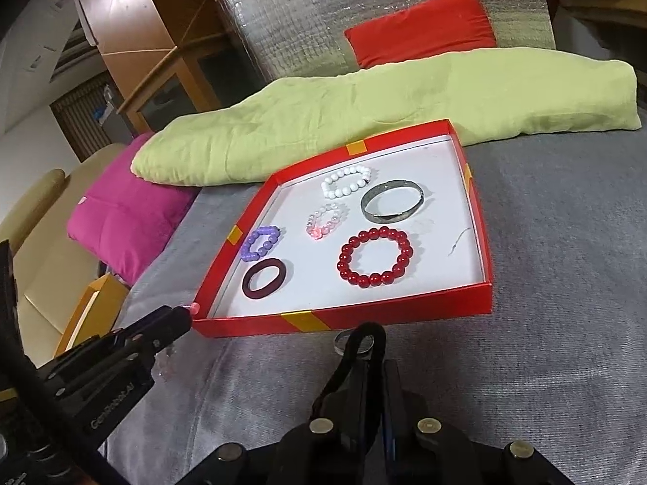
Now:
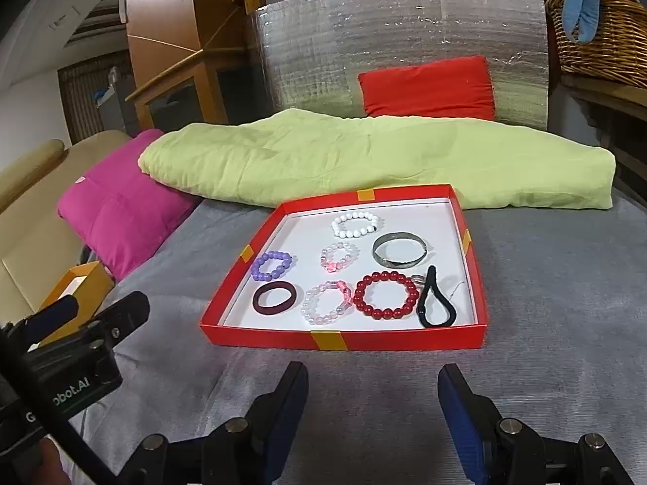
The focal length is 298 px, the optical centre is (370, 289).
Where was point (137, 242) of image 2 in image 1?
[143, 245]
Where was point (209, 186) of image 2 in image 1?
[199, 174]
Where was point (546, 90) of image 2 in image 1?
[547, 15]
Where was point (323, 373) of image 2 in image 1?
[306, 359]
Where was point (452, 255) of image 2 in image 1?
[455, 198]
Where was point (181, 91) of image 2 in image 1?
[170, 90]
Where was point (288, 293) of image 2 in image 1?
[277, 271]
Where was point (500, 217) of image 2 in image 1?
[512, 147]
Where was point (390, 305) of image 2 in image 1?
[379, 269]
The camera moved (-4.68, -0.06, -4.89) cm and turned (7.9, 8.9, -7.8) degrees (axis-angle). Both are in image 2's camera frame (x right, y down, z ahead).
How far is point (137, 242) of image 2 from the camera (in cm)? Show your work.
Same point in image 1: (143, 245)
Lens distortion: too large to triangulate
Depth ≈ 44.0 cm
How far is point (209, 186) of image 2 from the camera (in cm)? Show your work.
Same point in image 1: (199, 174)
Lens distortion: too large to triangulate
Depth ≈ 45.8 cm
